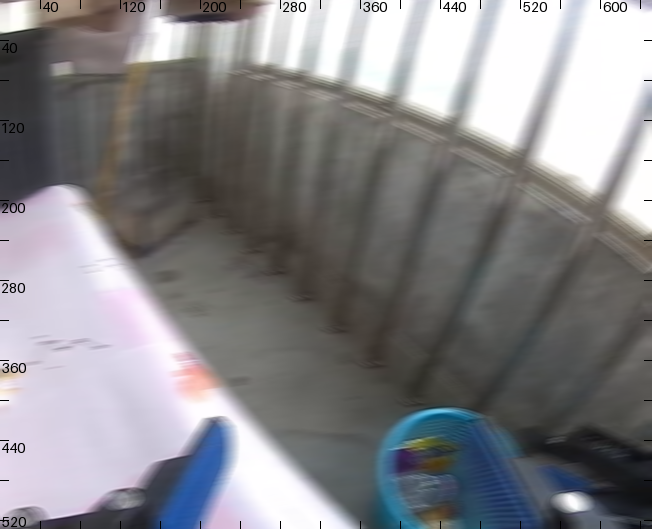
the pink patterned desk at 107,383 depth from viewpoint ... 251 mm
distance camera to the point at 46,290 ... 321 mm
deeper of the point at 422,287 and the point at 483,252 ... the point at 422,287
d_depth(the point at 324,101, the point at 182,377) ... 635 mm
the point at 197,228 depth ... 1270 mm
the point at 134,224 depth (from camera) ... 1087 mm
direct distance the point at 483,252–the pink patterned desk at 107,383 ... 702 mm
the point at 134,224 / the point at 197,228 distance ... 237 mm
